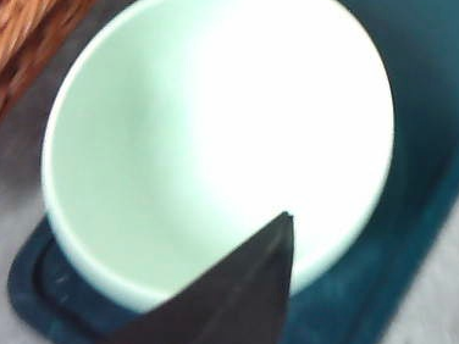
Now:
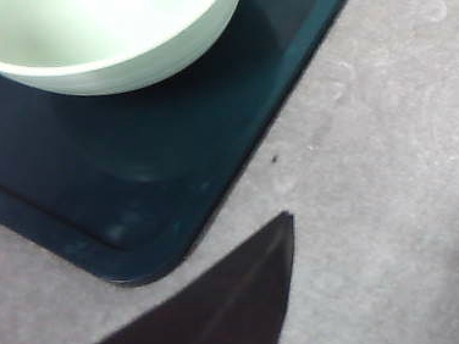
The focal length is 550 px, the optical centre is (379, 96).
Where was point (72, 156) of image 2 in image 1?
hidden
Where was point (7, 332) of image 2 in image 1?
out of view
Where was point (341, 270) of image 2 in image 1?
out of view
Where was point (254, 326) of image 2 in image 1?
on the gripper
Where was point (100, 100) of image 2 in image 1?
hidden
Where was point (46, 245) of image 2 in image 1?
out of view
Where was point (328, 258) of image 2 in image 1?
out of view
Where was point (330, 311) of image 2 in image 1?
out of view
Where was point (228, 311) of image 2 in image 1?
on the gripper
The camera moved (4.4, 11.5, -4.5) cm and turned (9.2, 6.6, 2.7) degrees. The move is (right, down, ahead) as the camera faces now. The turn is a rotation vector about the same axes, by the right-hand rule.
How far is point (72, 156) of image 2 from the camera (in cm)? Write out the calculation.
Same point in image 1: hidden, so can't triangulate
Depth by eye ≈ 25.4 cm
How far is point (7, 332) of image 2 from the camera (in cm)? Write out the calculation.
Same point in image 1: out of view, so can't triangulate
Depth by eye ≈ 22.3 cm
